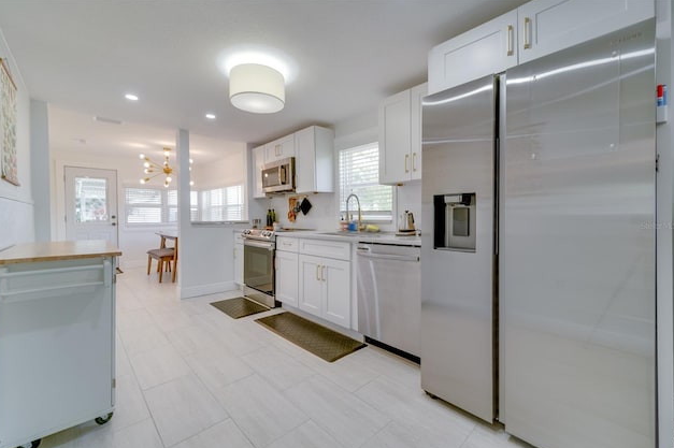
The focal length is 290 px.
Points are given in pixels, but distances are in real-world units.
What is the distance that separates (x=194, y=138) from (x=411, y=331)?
4.54 meters

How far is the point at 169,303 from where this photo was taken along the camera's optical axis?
3.70 meters

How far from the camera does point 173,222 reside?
681cm

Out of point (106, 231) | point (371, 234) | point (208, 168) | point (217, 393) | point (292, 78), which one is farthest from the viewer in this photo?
point (208, 168)

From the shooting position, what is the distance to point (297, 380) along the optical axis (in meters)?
1.96

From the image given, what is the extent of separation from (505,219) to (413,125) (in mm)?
1339

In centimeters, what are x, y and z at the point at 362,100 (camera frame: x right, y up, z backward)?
(27, 127, -299)

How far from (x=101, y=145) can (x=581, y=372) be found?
6708 millimetres

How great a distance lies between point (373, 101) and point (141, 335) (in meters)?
3.22

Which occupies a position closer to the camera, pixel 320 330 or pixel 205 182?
pixel 320 330

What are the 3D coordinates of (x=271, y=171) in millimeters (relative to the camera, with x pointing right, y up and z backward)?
(-932, 746, -4117)

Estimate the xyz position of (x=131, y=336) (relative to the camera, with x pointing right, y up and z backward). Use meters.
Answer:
(-1.91, -1.05, -2.67)

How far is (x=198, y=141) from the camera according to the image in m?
5.00

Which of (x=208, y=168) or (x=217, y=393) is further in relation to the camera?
(x=208, y=168)

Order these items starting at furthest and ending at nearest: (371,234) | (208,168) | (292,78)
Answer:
(208,168) → (371,234) → (292,78)

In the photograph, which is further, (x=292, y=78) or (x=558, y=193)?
(x=292, y=78)

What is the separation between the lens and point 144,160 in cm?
579

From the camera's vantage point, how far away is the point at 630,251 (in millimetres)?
1136

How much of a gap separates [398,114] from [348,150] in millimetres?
1056

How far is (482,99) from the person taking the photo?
5.01 feet

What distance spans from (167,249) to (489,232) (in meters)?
5.36

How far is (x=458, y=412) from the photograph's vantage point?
1655 mm

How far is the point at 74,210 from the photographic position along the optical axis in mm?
5571
